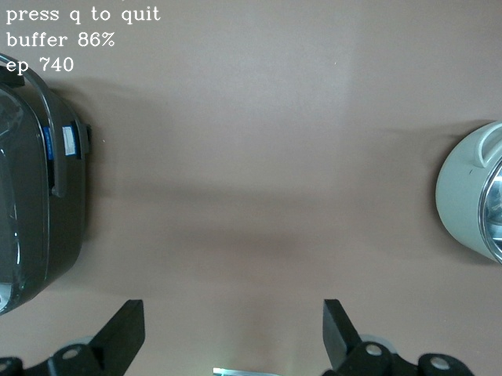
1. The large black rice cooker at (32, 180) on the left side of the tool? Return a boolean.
true
